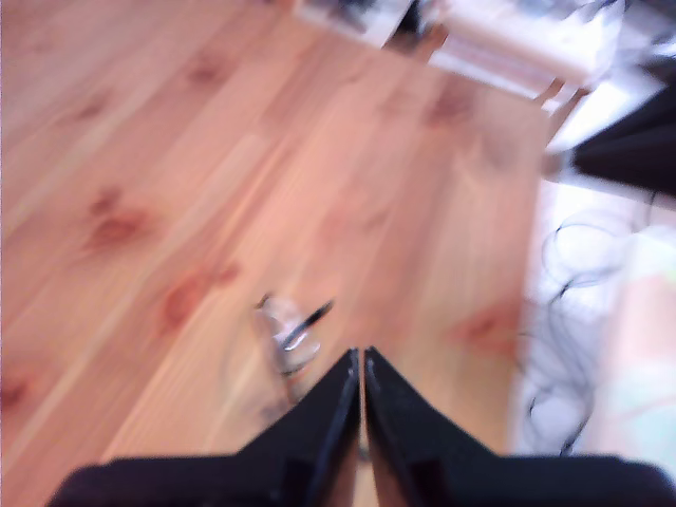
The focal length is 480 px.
Input: The spot at [244, 81] or the spot at [179, 344], which one's closer?
Output: The spot at [179, 344]
Input: the camera and the spot at [57, 102] more than 30 in apart?
Output: Nope
Input: In this picture, how far from the camera is the spot at [459, 180]? Report lengths in inches.
Output: About 18.2 in
